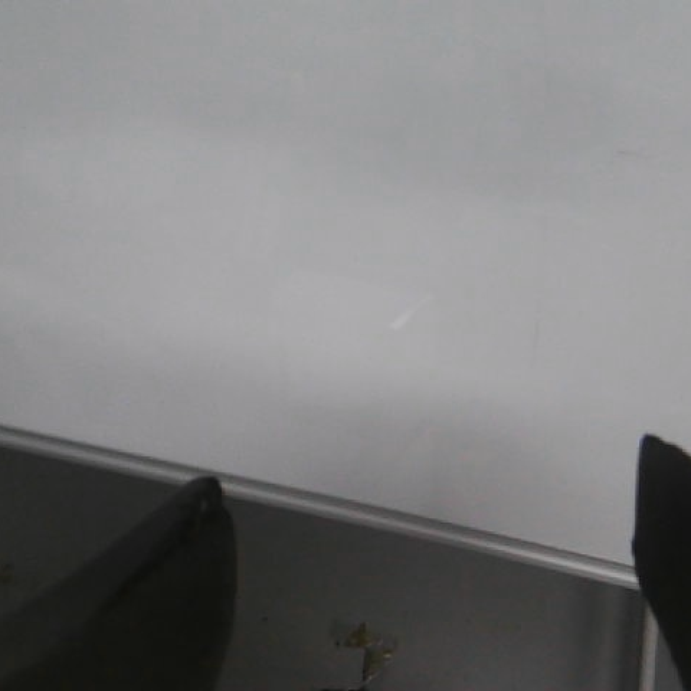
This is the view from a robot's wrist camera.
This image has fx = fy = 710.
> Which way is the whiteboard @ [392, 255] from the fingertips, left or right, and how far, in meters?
left: 0.020 meters
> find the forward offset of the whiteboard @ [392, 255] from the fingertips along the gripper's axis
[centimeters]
22.4 centimeters
